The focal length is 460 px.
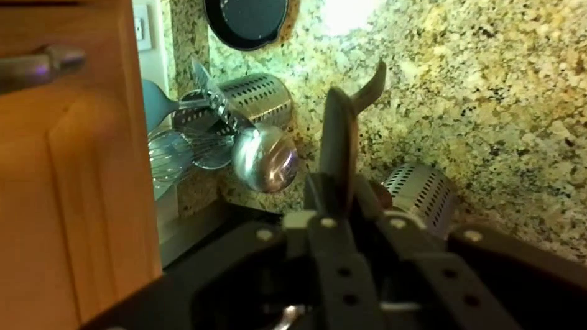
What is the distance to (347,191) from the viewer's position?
149 millimetres

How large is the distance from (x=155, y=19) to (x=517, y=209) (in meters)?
0.656

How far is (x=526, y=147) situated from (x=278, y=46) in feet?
1.333

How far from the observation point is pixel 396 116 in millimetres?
721

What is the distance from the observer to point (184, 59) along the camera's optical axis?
81.4 cm

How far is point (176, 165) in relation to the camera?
692 millimetres

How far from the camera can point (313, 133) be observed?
0.794 meters

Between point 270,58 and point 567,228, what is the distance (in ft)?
1.682

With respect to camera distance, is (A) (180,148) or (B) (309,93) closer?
(A) (180,148)

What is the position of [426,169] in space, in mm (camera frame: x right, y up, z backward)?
(202, -7, -719)

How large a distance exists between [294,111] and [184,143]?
20.7cm

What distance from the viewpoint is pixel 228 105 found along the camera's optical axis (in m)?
0.677

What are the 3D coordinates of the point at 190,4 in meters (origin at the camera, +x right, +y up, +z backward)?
(-0.183, 0.286, -0.798)

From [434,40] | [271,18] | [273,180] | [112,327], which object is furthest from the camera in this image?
[271,18]

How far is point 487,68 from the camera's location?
645mm

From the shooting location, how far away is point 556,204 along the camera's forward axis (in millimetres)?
658

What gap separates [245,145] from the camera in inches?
23.28

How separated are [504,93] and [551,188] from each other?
14.6 cm

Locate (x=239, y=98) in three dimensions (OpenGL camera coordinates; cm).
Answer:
(-8.3, 10.2, -69.8)

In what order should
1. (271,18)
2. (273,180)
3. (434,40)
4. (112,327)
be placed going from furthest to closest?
1. (271,18)
2. (434,40)
3. (273,180)
4. (112,327)

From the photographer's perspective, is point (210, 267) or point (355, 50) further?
point (355, 50)

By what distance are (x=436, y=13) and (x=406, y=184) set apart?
0.794ft

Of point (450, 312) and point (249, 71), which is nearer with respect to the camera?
point (450, 312)
